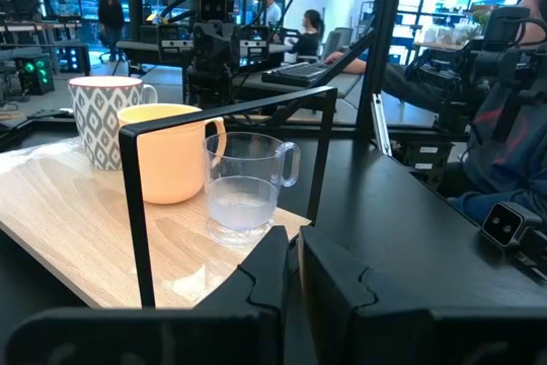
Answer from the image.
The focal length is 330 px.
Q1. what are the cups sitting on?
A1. The cups are sitting on a light wooden board.

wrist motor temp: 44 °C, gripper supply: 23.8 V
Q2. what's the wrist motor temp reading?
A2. The wrist motor temp is 44 °C.

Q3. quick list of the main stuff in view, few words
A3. Mugs, clear cup, wooden board, black frame, gripper

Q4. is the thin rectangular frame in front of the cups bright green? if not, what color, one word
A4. Black

Q5. Tell me whether the yellow mug located at (175, 153) or the white mug located at (104, 117) is closer to the end effector's fingertips.
A5. the yellow mug

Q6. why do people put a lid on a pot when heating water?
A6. A lid traps heat and steam, so the water boils faster.

